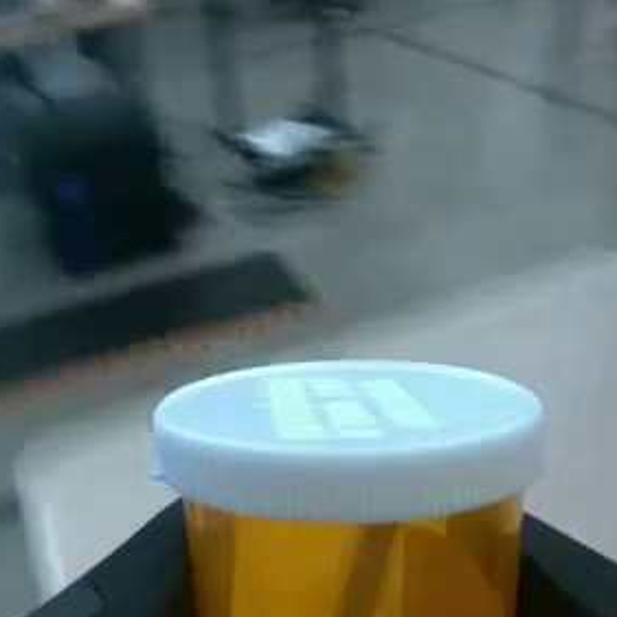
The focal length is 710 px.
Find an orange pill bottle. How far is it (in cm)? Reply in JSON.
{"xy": [350, 466], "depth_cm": 6.3}
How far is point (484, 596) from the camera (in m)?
0.070
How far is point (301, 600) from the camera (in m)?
0.067
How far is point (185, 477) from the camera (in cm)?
7.1
